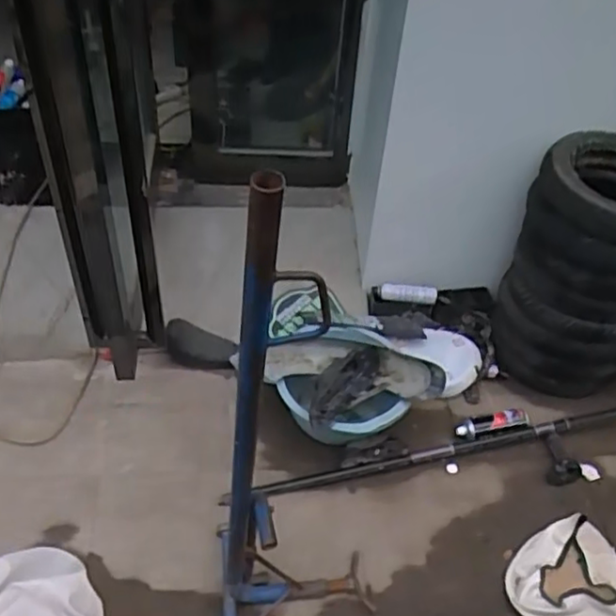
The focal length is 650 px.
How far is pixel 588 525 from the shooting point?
5.052 feet

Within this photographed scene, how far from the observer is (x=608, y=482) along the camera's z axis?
1670 mm

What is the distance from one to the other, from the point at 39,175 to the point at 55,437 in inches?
35.08

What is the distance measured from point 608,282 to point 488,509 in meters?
0.637

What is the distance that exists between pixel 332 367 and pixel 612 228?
2.425 ft

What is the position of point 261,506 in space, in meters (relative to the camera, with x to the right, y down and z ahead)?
(-0.074, 0.319, 1.042)

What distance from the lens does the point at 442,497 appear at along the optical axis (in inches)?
62.90

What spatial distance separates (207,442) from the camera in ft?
5.449

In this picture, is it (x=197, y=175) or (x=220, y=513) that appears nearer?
(x=220, y=513)

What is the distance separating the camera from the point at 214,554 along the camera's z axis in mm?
1454

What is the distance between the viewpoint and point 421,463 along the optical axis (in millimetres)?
1658

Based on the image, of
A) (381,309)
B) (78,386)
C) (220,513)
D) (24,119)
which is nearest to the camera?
(220,513)

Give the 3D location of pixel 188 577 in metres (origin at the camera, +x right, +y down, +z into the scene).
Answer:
(-0.263, 0.596, 1.429)

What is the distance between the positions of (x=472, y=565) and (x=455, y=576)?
0.049 meters

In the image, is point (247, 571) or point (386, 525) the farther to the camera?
point (386, 525)

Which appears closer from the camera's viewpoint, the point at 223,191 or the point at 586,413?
the point at 586,413

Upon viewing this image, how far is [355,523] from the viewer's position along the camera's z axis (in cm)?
153.3

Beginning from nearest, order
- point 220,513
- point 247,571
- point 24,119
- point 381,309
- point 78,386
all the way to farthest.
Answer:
point 247,571 < point 220,513 < point 78,386 < point 381,309 < point 24,119

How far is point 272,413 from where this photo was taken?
169.2 centimetres

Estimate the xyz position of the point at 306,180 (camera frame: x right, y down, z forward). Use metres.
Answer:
(-0.006, -0.461, 2.377)

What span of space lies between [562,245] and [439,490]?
665mm

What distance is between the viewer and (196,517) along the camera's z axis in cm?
151.0

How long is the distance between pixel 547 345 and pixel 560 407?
18.8 cm
